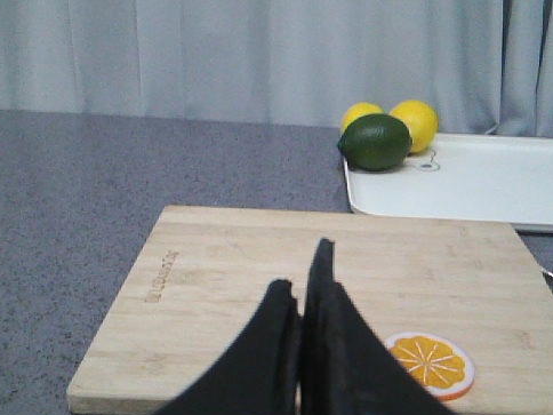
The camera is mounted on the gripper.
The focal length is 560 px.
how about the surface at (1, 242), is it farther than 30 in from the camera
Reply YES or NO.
NO.

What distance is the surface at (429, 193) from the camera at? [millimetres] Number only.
628

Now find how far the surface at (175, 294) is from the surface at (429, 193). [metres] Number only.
0.337

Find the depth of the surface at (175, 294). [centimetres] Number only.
41.1

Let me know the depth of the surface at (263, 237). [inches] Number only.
19.3

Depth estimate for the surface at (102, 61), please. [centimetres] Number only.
81.1

